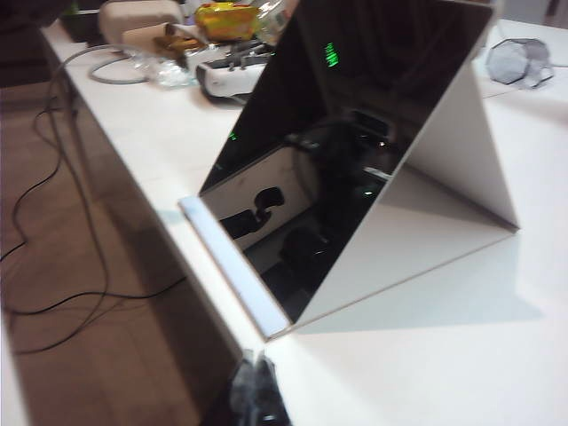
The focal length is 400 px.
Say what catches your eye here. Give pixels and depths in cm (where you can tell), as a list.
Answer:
- mirror (354,133)
- cable (64,158)
- white controller (225,75): 60.8 cm

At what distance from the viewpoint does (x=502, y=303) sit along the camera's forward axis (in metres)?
0.29

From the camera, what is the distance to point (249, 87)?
623 millimetres

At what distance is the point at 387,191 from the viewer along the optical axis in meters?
0.42

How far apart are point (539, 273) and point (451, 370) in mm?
131

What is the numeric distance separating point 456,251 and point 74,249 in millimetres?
1548

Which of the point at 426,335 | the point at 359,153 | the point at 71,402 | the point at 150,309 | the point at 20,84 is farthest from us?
the point at 20,84

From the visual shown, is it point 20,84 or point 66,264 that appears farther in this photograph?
point 20,84

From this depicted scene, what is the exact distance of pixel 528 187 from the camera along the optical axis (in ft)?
1.42

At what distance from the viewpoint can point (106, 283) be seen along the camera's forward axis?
4.595ft

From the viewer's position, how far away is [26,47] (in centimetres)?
294.5

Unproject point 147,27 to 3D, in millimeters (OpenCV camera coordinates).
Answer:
(-297, -389, 854)

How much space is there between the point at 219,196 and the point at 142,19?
25.45 inches

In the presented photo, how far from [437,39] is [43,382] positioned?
1262 mm

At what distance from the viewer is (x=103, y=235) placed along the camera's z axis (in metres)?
1.62

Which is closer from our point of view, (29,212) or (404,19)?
(404,19)

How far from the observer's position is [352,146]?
314 millimetres

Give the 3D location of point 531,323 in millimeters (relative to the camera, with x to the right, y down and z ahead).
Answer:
(166, 77, 278)
